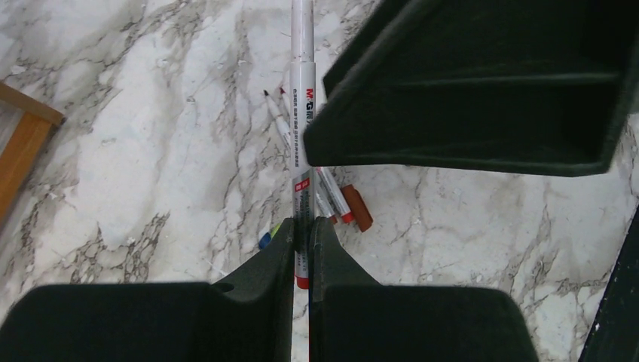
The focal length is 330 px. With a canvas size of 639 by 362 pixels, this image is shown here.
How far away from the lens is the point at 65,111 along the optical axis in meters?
0.282

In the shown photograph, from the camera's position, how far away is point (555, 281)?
0.295m

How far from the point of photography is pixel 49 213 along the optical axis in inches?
10.56

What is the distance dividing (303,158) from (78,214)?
24.1 cm

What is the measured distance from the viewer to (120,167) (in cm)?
27.9

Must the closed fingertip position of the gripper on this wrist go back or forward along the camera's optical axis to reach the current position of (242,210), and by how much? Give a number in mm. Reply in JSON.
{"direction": "forward", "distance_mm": 133}

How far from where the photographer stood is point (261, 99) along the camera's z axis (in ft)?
0.979

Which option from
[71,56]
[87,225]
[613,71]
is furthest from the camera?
[71,56]

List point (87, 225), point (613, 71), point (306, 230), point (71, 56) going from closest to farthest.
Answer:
point (613, 71), point (306, 230), point (87, 225), point (71, 56)

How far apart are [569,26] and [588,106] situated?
19mm

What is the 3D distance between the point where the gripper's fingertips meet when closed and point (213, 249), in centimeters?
15.6

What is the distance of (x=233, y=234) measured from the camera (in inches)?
10.95

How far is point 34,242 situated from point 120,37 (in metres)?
0.192

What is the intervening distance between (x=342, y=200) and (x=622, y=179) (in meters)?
0.278

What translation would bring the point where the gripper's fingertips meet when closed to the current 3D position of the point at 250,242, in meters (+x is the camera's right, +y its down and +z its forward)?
(-0.054, 0.030, 0.129)

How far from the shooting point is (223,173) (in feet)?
0.936

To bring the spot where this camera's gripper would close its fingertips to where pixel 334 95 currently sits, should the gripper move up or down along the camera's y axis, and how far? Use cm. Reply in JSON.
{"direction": "up", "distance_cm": 4.5}

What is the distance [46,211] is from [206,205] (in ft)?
0.429

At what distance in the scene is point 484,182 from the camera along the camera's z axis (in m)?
0.304

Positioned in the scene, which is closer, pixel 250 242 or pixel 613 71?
pixel 613 71

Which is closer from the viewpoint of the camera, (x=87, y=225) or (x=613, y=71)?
(x=613, y=71)

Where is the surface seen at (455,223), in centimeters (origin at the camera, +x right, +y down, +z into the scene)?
(12.1, 3.5, 29.6)

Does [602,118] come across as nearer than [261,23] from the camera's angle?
Yes

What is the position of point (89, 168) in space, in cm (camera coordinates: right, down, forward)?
(-19.9, -1.4, 27.6)

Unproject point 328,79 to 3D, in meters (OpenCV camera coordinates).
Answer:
(0.003, -0.049, 0.153)

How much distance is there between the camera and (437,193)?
0.298 meters

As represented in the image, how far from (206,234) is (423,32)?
0.802 feet
